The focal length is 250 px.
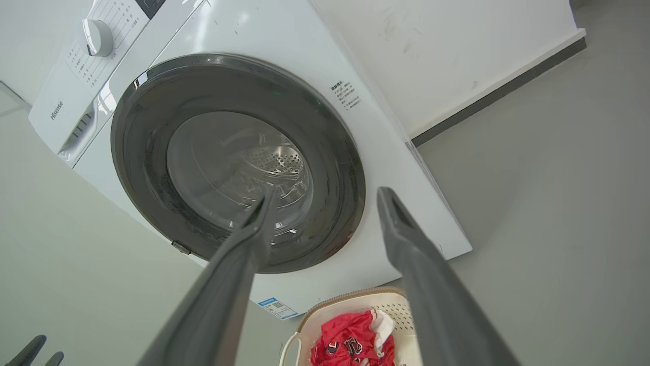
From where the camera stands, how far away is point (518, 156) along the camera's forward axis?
708 mm

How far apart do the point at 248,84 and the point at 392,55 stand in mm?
699

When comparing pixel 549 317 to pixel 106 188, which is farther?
pixel 106 188

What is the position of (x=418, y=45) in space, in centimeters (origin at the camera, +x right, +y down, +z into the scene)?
(33.2, -47.1, 85.9)

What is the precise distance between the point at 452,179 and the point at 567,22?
0.642 metres

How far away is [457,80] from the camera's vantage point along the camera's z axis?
0.913 metres

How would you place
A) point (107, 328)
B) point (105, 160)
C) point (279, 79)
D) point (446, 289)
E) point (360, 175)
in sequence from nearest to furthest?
point (446, 289) → point (279, 79) → point (360, 175) → point (105, 160) → point (107, 328)

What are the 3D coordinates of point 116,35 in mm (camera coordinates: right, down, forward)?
(-320, -230, 382)

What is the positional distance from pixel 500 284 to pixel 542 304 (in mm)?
78

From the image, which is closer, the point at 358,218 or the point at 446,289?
the point at 446,289

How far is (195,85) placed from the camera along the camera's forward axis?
377mm

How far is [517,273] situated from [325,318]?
0.428 meters

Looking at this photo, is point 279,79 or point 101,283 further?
point 101,283

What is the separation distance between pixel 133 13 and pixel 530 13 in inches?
42.39

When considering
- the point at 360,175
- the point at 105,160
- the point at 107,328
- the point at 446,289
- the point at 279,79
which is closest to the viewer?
the point at 446,289

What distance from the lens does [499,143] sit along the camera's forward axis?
2.586ft

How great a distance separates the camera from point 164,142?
1.546ft

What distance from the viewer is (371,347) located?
1.756ft

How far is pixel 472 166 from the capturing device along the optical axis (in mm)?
799

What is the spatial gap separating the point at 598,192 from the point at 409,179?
428 mm

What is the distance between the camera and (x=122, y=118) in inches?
16.42

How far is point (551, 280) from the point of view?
46.6 cm

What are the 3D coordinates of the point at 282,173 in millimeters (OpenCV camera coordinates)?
(-87, -20, 557)
